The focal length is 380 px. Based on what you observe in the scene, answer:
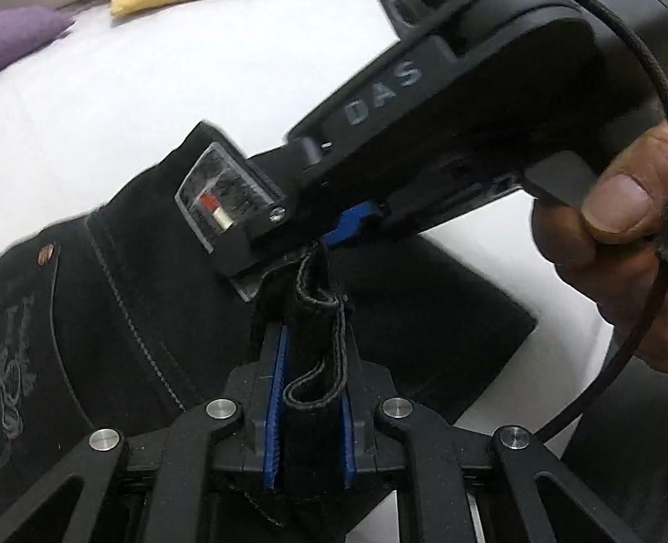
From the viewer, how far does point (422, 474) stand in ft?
0.209

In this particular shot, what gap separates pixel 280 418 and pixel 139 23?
38.40 inches

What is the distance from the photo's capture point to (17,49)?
61.4 centimetres

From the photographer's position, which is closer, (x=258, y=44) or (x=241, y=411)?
(x=241, y=411)

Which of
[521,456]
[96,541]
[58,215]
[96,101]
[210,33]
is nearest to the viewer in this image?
[96,541]

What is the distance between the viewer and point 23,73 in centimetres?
55.4

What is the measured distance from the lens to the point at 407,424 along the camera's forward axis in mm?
77

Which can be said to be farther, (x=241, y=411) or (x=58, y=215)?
(x=58, y=215)

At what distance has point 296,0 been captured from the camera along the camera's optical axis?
0.811 metres

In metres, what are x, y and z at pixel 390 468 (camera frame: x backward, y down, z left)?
(-0.070, 0.039, -0.011)

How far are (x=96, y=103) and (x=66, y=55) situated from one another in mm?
359

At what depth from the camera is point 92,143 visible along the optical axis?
1.228 ft

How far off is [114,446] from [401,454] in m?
0.059

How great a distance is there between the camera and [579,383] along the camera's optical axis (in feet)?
0.656

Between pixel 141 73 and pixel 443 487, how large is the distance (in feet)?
2.126

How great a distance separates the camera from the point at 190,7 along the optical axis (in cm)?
77.2

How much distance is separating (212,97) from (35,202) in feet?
0.825

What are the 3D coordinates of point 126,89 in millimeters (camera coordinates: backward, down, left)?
(-463, -262, 302)

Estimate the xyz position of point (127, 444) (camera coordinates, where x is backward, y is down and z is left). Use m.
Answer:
(-0.069, 0.038, 0.044)

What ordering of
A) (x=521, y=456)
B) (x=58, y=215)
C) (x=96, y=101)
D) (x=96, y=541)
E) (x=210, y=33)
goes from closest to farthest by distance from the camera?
(x=96, y=541)
(x=521, y=456)
(x=58, y=215)
(x=96, y=101)
(x=210, y=33)

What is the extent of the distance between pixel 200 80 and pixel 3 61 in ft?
2.256

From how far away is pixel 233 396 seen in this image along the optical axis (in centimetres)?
8.5

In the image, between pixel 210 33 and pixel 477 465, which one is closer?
pixel 477 465
